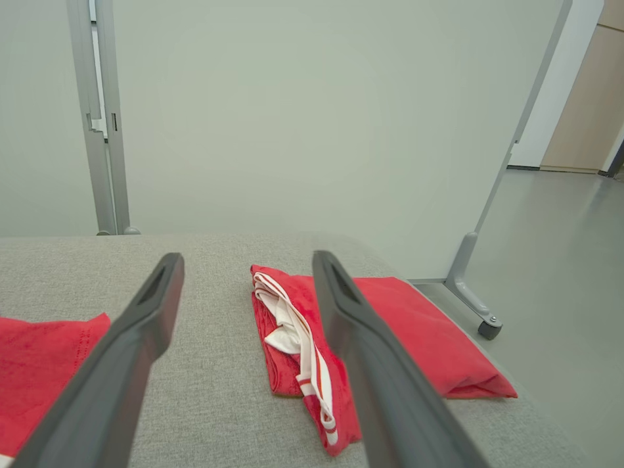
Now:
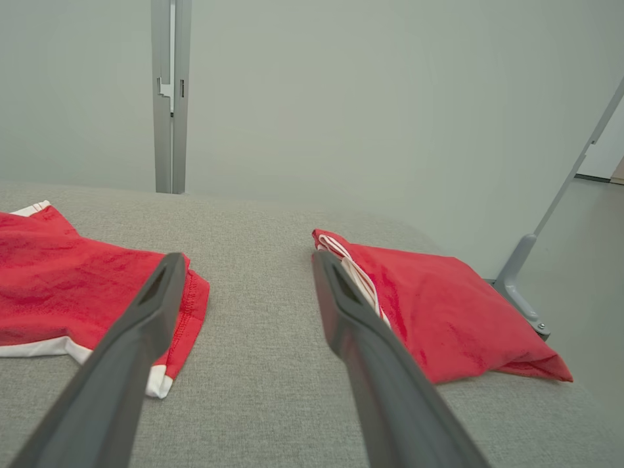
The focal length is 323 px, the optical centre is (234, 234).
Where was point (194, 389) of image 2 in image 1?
out of view
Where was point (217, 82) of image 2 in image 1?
[150, 113]
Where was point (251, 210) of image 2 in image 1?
[190, 246]
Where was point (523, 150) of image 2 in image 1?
[453, 154]
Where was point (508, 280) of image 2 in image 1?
[457, 277]
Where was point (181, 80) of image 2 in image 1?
[113, 113]
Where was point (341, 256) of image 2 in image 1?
[277, 296]
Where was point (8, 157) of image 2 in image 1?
out of view
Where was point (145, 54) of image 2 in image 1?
[70, 91]
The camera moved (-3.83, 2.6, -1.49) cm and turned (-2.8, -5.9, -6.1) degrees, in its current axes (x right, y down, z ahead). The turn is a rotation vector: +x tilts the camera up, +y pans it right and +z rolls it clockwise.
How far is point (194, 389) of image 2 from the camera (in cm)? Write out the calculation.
In image 1: out of view, so can't triangulate
Depth by eye: about 21.5 cm
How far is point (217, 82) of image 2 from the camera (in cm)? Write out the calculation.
In image 1: (150, 113)
Lens distortion: small
Corrected for the turn = (150, 113) rotated by (2.8, 5.9, 6.1) degrees = (197, 91)
Shift in x = 197 - 217 = -20 px
Pixels from centre = 197 - 234 = -37 px
Depth = (focal length * move right - pixels from centre * move ahead) / shift = (323 * (-3.83) - (-37) * (-1.49)) / (-20) = (-1237.09 - 55.13) / (-20) = -1292.22 / (-20) = 64.6 cm
